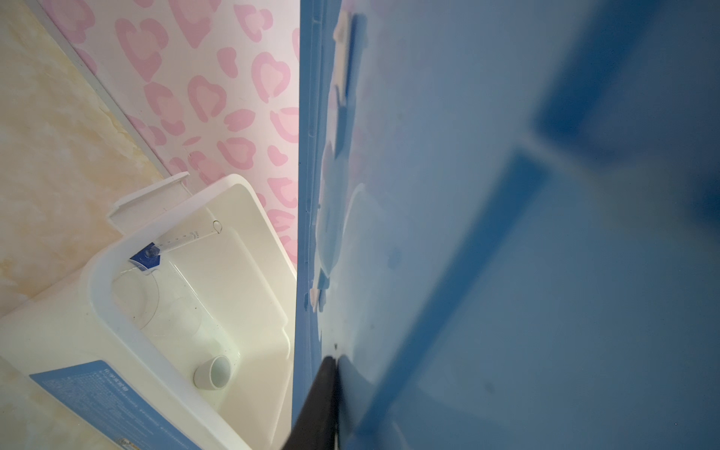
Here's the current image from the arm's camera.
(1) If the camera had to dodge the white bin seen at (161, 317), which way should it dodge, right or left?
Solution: right
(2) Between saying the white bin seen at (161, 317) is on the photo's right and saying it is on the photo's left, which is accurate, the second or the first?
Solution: the second
